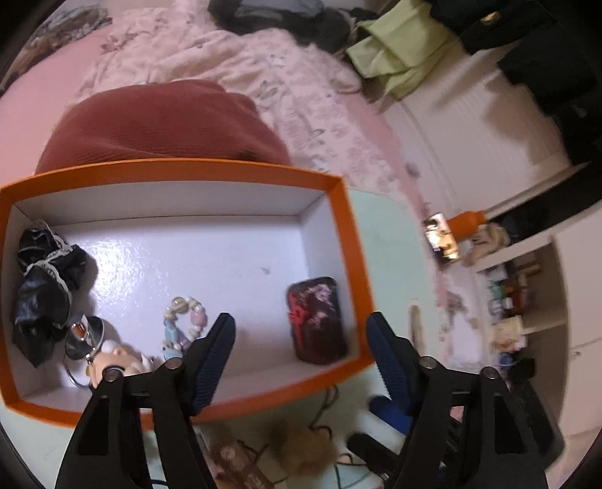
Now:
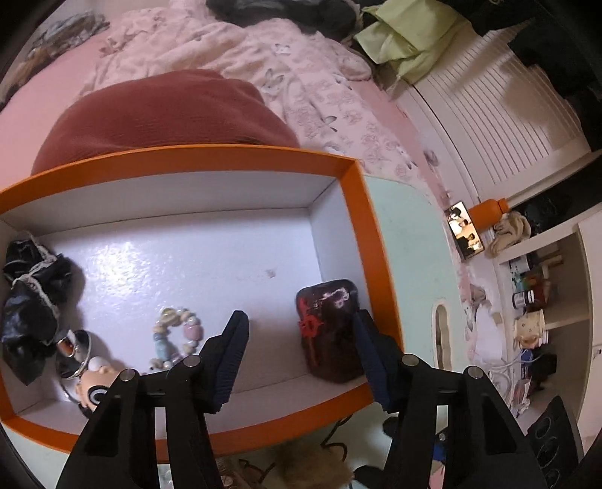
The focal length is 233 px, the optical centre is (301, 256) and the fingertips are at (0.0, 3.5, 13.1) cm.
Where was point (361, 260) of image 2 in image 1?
[344, 263]
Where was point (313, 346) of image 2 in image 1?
[300, 332]
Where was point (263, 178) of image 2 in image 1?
[264, 190]
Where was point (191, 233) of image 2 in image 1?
[196, 233]
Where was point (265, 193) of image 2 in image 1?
[263, 202]
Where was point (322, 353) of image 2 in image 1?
[307, 338]
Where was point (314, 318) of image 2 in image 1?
[300, 308]
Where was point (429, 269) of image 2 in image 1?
[403, 274]
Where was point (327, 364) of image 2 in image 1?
[311, 347]
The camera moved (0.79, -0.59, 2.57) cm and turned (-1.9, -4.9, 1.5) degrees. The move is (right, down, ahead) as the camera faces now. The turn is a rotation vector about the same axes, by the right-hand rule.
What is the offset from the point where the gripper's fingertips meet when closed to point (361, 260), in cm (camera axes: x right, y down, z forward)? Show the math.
In image 1: (344, 263)
Lens distortion: small
With the camera's turn undone = (344, 263) rotated by (1.9, 4.9, -1.5) degrees = (365, 254)
Parallax in y = 254 - 260 = -6 px, too small to triangulate
Depth: about 12.2 cm
Right of the camera: about 3.3 cm
Down from the camera: about 0.2 cm
From the fingertips = (right, down, depth) - fingertips = (3.3, 0.2, 12.2) - (0.0, 3.5, 13.1) = (3.3, -3.3, -0.9) cm
Between the fingers? no
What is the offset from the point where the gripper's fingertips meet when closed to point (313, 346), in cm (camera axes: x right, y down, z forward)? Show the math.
In image 1: (300, 332)
Lens distortion: too large to triangulate
Depth: about 12.2 cm
Right of the camera: about 0.7 cm
Down from the camera: about 5.0 cm
From the fingertips = (right, down, depth) - fingertips = (0.7, 5.0, 12.2) - (0.0, 3.5, 13.1) = (0.7, 1.5, -0.9) cm
Between the fingers? maybe
